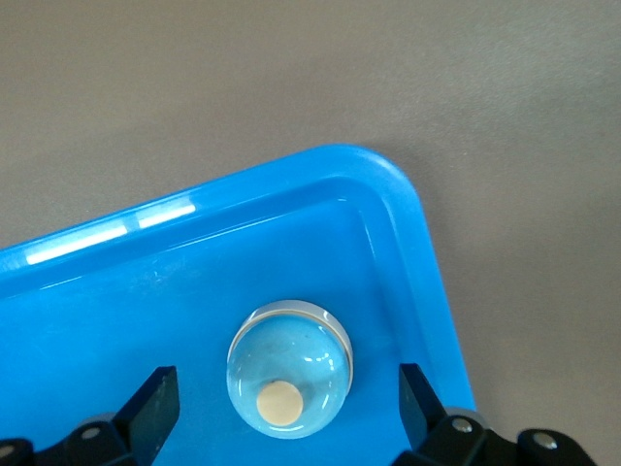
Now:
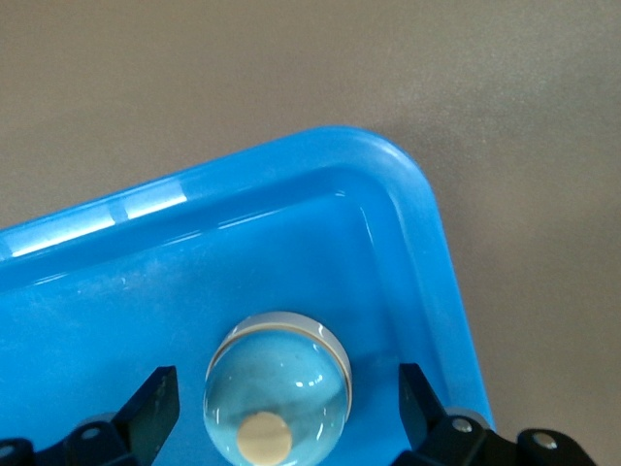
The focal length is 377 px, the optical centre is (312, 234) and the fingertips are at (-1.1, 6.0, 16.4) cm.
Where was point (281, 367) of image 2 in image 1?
[293, 345]
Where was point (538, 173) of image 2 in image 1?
[511, 180]
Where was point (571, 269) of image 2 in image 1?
[539, 262]
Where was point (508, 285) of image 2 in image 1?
[486, 277]
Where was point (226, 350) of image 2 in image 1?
[245, 332]
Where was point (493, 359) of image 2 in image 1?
[473, 341]
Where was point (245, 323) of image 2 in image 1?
[261, 309]
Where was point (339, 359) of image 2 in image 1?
[341, 339]
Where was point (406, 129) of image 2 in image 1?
[398, 144]
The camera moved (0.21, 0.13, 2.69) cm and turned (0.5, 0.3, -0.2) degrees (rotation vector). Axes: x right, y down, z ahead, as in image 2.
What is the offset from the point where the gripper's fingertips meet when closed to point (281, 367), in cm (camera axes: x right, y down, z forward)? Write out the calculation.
In image 1: (293, 345)
Lens distortion: small
Corrected for the turn = (293, 345) rotated by (-0.5, -0.3, 0.2) degrees = (291, 349)
Parallax in y = 349 - 367 = -18 px
Pixels from centre = 349 - 234 = 115 px
Depth = (focal length * move down - pixels from centre * move ahead) / parallax = (377 * 0.13 - 115 * 2.69) / (-18) = (49.01 - 309.35) / (-18) = -260.34 / (-18) = 14.5 cm
Right of the camera = (x - centre x) * depth / focal length = (281 - 312) * 14.5 / 377 = -1.2 cm
Down from the camera = (y - centre y) * depth / focal length = (367 - 234) * 14.5 / 377 = 5.1 cm
From the fingertips = (right, down, depth) - fingertips = (-1.2, 5.1, 14.5) - (-1.1, 6.0, 16.4) = (-0.1, -0.9, -1.9) cm
Would closing now pinch that exact spot? maybe
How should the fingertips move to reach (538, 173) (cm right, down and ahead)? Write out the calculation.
In image 1: (511, 180)
Lens distortion: small
Corrected for the turn = (511, 180) rotated by (-0.5, -0.3, 0.2) degrees = (508, 184)
Parallax in x = 508 - 538 = -30 px
Pixels from centre = 508 - 312 = 196 px
Depth = (focal length * move right - pixels from centre * move ahead) / parallax = (377 * 0.21 - 196 * 2.69) / (-30) = (79.17 - 527.24) / (-30) = -448.07 / (-30) = 14.9 cm
Right of the camera = (x - centre x) * depth / focal length = (538 - 312) * 14.9 / 377 = 8.9 cm
Down from the camera = (y - centre y) * depth / focal length = (173 - 234) * 14.9 / 377 = -2.4 cm
From the fingertips = (right, down, depth) - fingertips = (8.9, -2.4, 14.9) - (-1.1, 6.0, 16.4) = (10.0, -8.4, -1.5) cm
Would closing now pinch that exact spot? no
